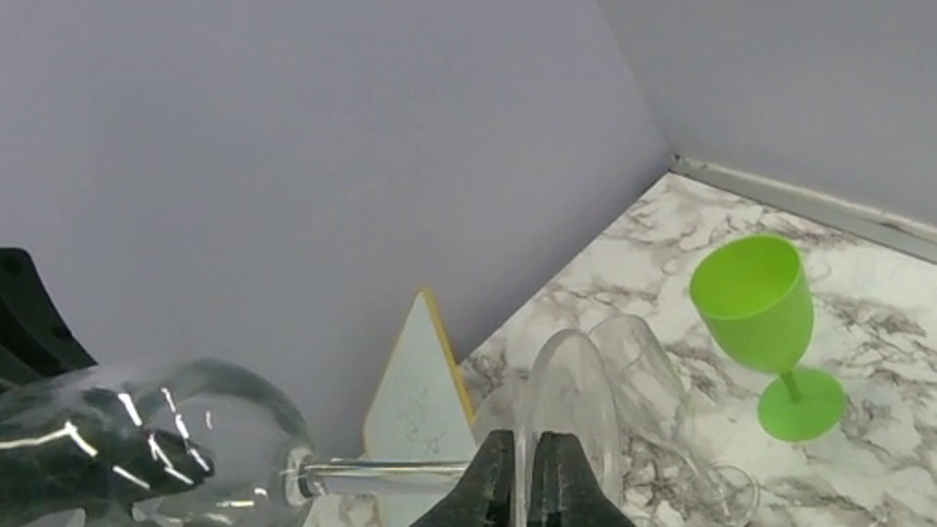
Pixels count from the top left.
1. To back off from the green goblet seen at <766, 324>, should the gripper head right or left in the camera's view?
left
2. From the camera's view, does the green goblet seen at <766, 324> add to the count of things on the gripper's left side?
no
